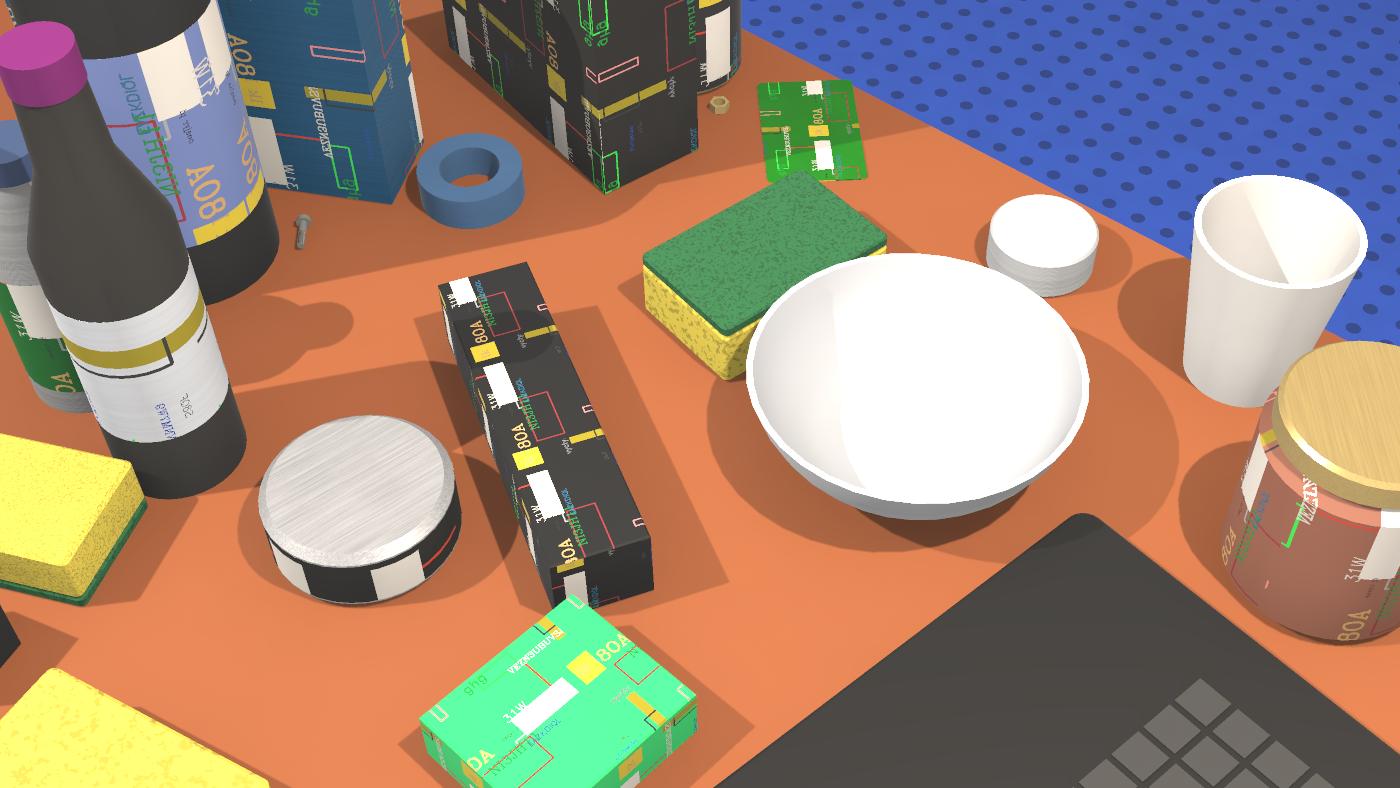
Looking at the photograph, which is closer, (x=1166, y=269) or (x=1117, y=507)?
(x=1117, y=507)

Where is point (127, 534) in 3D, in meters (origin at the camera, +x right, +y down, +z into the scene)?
(-0.256, 0.063, 0.780)

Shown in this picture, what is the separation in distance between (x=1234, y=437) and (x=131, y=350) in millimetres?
493

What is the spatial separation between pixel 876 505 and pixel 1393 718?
22.5cm

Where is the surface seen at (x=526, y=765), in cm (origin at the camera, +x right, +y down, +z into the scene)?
(-6.7, 14.3, 67.0)

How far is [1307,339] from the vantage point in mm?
785

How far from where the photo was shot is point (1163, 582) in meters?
0.741

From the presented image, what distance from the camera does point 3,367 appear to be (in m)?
0.856

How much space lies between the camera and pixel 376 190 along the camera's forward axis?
3.033ft

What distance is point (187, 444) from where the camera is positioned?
0.776 m

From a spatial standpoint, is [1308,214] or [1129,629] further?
[1308,214]

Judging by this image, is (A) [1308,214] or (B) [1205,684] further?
(A) [1308,214]

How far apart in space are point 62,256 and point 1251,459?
0.486 m

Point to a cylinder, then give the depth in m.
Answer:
(1043, 244), 0.867 m

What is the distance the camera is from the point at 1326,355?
0.705 m

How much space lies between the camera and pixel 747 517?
2.573 feet

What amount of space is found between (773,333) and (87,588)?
323 mm

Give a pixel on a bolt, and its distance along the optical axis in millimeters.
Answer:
[303, 226], 912 millimeters

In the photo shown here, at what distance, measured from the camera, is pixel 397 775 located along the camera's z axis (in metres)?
0.700
